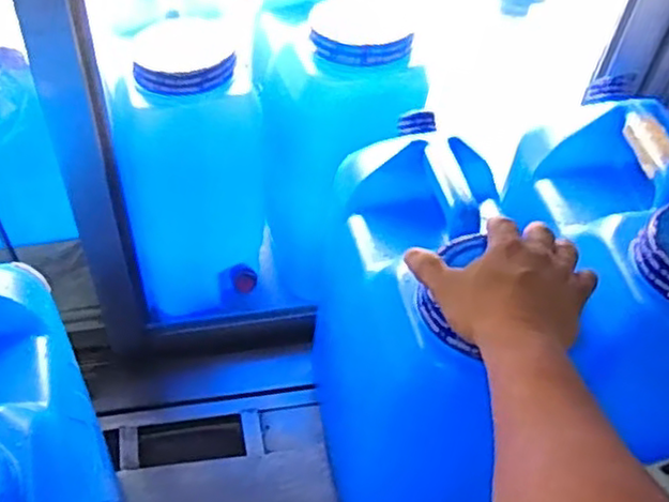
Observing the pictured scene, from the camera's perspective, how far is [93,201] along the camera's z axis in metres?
0.808

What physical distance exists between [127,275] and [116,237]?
0.063 m

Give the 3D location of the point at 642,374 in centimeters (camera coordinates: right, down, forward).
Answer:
(27.4, 11.7, 68.7)

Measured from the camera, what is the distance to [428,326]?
0.585 meters

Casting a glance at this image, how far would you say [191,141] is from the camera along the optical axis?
858mm

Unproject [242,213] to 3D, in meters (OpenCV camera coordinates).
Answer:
(-0.130, -0.047, 0.975)

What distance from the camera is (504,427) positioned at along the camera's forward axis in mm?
441

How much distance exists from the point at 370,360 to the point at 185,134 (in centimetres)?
36.3

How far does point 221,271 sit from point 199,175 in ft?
0.590

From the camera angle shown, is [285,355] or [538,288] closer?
[538,288]

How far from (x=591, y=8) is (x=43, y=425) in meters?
1.050

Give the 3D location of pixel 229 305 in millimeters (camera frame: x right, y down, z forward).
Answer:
(-164, 86, 1073)

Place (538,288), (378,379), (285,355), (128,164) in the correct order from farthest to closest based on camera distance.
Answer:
1. (285,355)
2. (128,164)
3. (378,379)
4. (538,288)

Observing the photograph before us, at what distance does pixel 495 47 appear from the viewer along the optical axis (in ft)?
3.341

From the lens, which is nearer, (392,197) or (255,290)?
(392,197)

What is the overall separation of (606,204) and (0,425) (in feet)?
1.987

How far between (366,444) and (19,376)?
1.132 feet

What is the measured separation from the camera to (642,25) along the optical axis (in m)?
0.831

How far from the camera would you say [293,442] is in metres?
0.920

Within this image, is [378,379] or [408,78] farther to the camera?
[408,78]

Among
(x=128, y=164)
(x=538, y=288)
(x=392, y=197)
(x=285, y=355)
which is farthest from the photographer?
(x=285, y=355)

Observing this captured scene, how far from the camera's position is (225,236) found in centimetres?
99.1

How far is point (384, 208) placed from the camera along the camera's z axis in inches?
29.11
